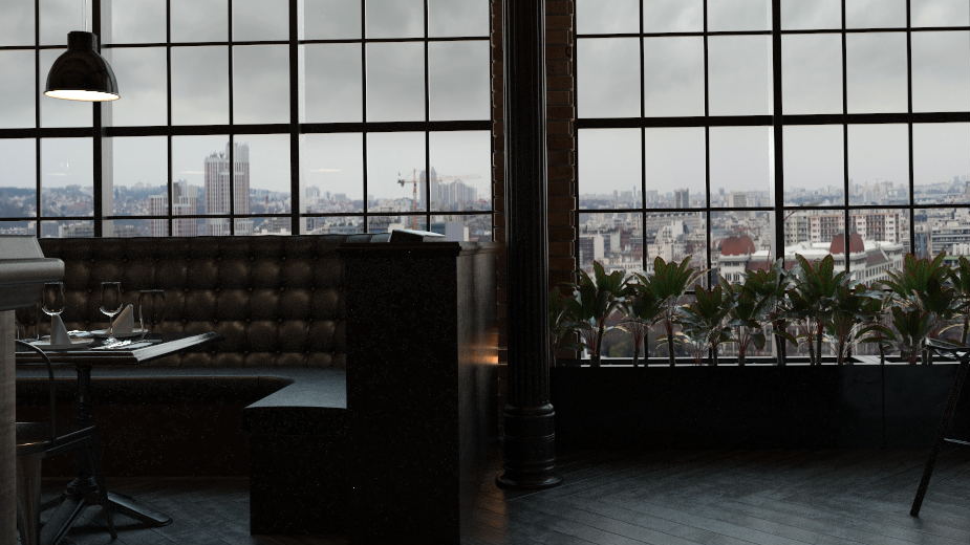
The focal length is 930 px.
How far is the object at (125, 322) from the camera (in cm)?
411.1
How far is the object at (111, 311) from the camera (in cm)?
386.0
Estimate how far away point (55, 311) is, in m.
3.856
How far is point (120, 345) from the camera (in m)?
3.637
